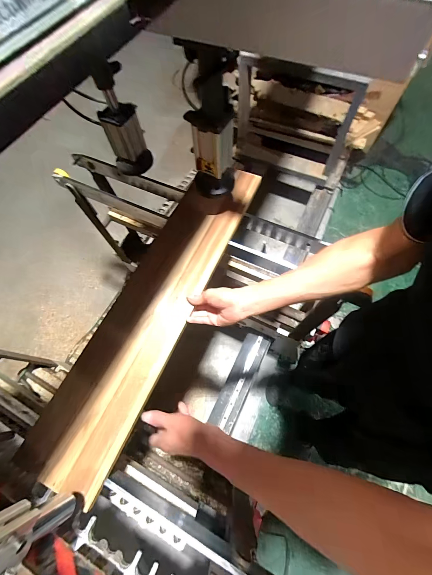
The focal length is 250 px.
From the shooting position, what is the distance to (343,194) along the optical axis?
71.72 inches

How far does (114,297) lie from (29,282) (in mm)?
647

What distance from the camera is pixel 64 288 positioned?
169.6 centimetres

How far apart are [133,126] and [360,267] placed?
1.983 feet

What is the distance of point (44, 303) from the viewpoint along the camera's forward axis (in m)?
1.628

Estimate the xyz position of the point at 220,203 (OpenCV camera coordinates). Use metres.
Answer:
(0.011, -0.226, 0.673)

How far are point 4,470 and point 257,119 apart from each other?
208.3 cm

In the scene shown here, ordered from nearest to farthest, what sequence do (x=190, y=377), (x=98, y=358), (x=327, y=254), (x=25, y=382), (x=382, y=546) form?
(x=382, y=546) < (x=327, y=254) < (x=98, y=358) < (x=25, y=382) < (x=190, y=377)

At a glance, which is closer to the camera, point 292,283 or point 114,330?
point 292,283

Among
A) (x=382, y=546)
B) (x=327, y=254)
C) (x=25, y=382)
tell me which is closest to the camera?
(x=382, y=546)

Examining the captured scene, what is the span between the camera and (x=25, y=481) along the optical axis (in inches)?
17.60

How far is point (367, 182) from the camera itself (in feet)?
6.239

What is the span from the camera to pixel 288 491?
296mm

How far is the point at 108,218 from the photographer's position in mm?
934

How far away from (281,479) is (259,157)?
1.791 meters

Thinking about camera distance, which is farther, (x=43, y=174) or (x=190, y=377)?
(x=43, y=174)

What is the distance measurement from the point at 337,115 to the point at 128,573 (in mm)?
1956

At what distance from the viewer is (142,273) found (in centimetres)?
58.7

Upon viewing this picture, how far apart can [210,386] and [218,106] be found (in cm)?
126.5

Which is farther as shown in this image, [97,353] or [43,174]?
[43,174]

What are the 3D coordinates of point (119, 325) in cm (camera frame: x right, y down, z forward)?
(-20.5, 8.1, 53.3)

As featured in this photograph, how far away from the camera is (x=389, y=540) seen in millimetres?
223

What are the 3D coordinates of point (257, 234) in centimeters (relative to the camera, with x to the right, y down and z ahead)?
(11.8, -15.1, 71.6)
